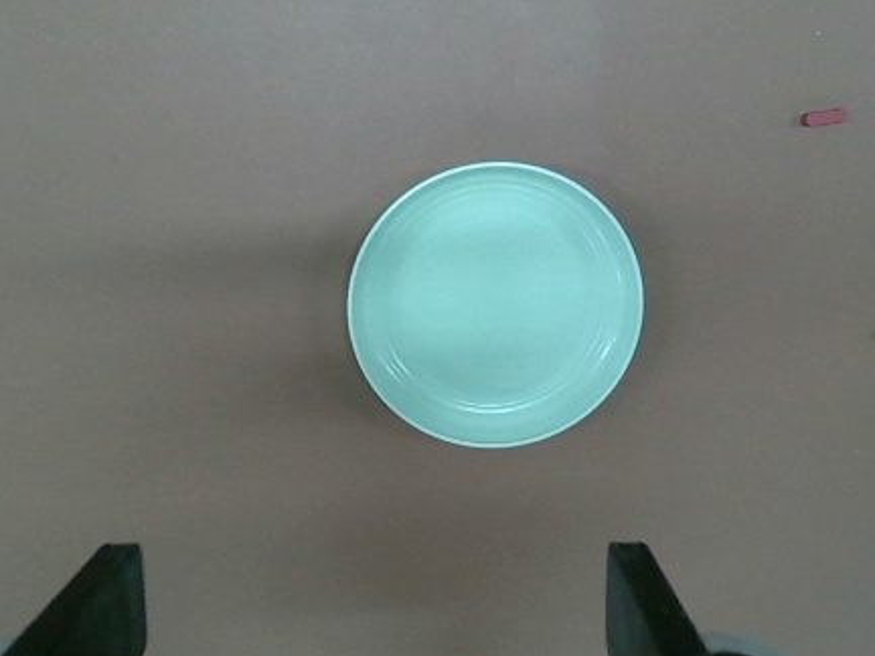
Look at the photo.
Move the jaws to point at the pale mint-green plate @ (495, 284): how far each way? In m, please. Round it.
Roughly 0.06 m to the right and 0.02 m up.
how much further forward from the gripper tips to the pale mint-green plate @ (495, 284)
In m, please. Round it.
0.38 m along the approach axis.
